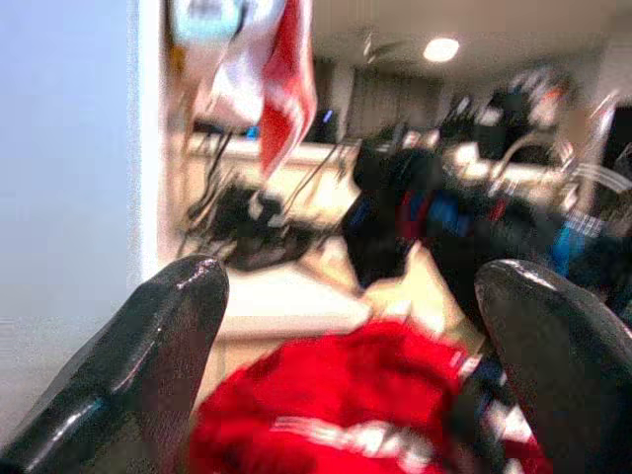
Estimate the camera's range to the red garment @ (345, 406). I need it in centimetres. Tell me briefly.
The depth is 38.4 centimeters.

What depth does the camera see the surface at (551, 429) at, in centimetres? Tell me briefly.
The surface at (551, 429) sits about 7.6 centimeters away.

Give the depth of the surface at (371, 400) relative to the camera. I need it in centimetres. Tell me briefly.
Close to 39.7 centimeters.

Tell me how far into the scene the surface at (154, 341) sits, measured from the camera. I need it in centimetres. Tell me briefly.
Roughly 6.5 centimeters.

